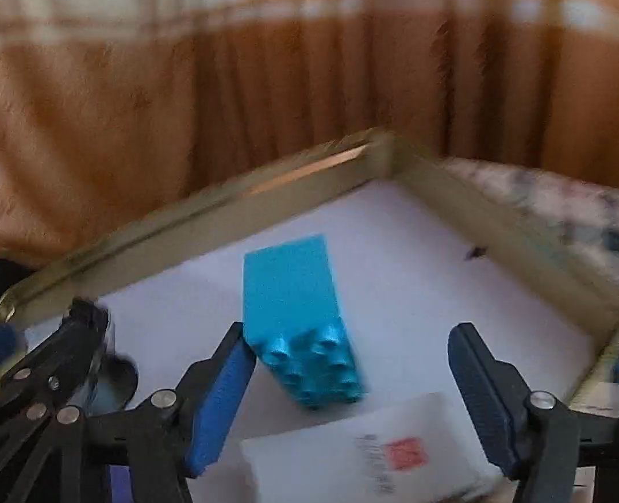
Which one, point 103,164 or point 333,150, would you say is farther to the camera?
point 103,164

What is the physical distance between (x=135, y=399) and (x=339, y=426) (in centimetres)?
10.9

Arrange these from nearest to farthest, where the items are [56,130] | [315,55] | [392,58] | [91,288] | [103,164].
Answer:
[91,288] → [392,58] → [315,55] → [56,130] → [103,164]

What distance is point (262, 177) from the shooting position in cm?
21.4

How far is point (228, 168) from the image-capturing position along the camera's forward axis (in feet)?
3.957

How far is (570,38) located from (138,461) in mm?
470

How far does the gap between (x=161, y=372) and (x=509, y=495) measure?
0.175 m

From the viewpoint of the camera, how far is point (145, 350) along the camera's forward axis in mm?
175

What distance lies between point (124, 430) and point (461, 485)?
10.1cm

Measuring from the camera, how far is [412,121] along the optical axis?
50.0 cm

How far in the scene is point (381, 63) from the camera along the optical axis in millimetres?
505

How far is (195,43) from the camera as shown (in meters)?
0.924

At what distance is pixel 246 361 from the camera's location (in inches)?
4.17

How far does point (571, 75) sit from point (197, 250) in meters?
0.423

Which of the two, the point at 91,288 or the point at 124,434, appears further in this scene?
the point at 91,288

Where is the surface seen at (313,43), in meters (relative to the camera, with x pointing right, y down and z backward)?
(-0.002, -0.402, -0.601)

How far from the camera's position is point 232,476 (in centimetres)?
12.5

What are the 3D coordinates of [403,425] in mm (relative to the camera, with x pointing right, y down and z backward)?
(31, 61, -110)

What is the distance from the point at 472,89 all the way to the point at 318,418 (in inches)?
18.68

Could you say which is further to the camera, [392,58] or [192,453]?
[392,58]

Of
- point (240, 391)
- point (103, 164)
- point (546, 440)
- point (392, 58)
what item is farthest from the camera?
point (103, 164)

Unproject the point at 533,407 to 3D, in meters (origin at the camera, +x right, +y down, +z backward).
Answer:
(0.051, 0.037, -0.064)

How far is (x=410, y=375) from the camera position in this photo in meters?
0.151
